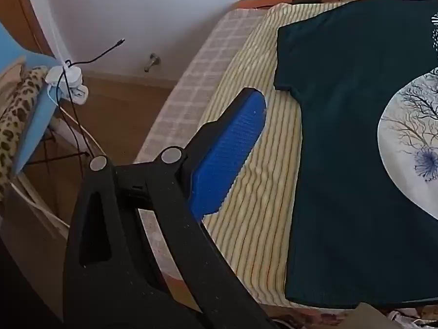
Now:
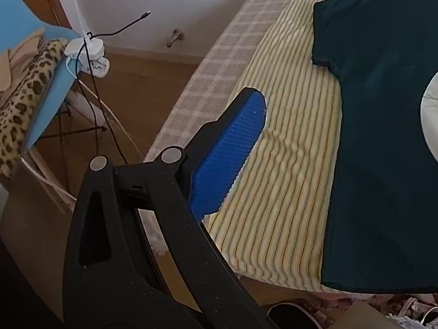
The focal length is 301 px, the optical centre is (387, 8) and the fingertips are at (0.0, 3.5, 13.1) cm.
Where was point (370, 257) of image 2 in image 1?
[330, 274]
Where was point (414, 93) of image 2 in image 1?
[372, 115]
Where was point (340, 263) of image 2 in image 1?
[303, 280]
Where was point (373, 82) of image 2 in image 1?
[333, 105]
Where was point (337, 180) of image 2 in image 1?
[298, 202]
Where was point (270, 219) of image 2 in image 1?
[239, 238]
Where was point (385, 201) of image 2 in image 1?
[344, 221]
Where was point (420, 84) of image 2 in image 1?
[378, 106]
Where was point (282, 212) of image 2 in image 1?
[249, 231]
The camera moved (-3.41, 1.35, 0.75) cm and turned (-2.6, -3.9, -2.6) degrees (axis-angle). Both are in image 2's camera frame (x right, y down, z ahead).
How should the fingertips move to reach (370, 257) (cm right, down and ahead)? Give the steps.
Same point in image 1: (330, 274)
Lens distortion: too large to triangulate
Depth ≈ 20.0 cm
Right of the camera ≈ -1.5 cm
Down from the camera ≈ 22.3 cm
Offset = (right, down, depth) - fingertips = (-1.5, 22.3, 20.0) - (0.0, 3.5, 13.1) = (-1.5, 18.8, 6.9) cm
Would the fingertips close on that exact spot? no
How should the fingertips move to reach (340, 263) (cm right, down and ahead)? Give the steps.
Same point in image 1: (303, 280)
Lens distortion: too large to triangulate
Depth ≈ 19.1 cm
Right of the camera ≈ -4.2 cm
Down from the camera ≈ 22.5 cm
Offset = (right, down, depth) - fingertips = (-4.2, 22.5, 19.1) - (0.0, 3.5, 13.1) = (-4.2, 19.0, 6.0) cm
Would the fingertips close on that exact spot? no
